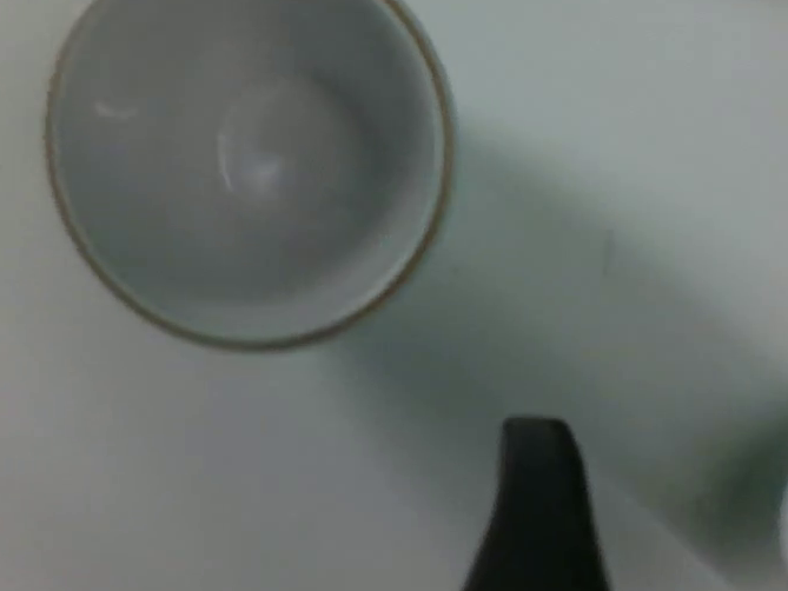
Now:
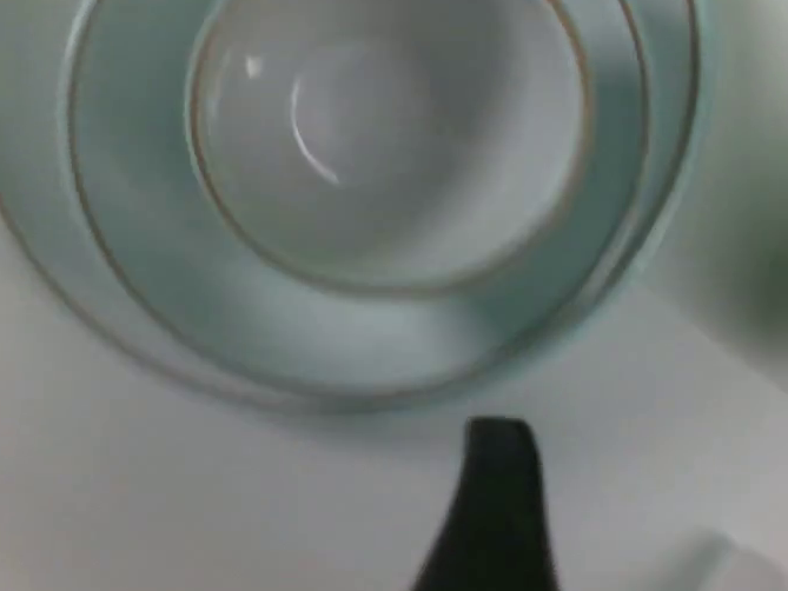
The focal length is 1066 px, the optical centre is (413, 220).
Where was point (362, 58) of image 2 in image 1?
out of view
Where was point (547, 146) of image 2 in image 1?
out of view
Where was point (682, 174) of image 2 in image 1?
out of view
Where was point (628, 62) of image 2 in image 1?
out of view
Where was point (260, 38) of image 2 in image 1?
out of view
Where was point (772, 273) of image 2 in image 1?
out of view
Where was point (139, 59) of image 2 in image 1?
out of view
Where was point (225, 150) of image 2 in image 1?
out of view
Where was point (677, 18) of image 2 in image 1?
out of view
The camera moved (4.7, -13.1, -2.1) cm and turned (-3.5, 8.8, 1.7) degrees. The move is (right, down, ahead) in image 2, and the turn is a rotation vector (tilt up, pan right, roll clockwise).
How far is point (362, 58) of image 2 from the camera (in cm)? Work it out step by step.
Match in image 1: out of view, so can't triangulate
Depth by eye ≈ 27.6 cm
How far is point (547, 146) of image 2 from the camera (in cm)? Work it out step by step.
Match in image 1: out of view, so can't triangulate
Depth by eye ≈ 28.2 cm
